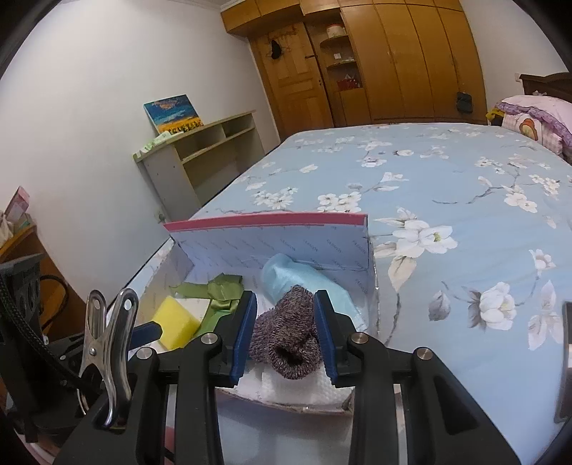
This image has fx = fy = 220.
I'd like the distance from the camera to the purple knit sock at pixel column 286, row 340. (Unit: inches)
5.7
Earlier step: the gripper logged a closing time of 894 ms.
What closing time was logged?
The logged closing time was 894 ms.
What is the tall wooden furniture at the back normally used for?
storing clothes and belongings
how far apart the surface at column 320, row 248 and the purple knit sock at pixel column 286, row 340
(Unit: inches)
4.6
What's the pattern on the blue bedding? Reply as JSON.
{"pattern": "floral"}
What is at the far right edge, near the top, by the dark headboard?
It is a pillow with pink on it.
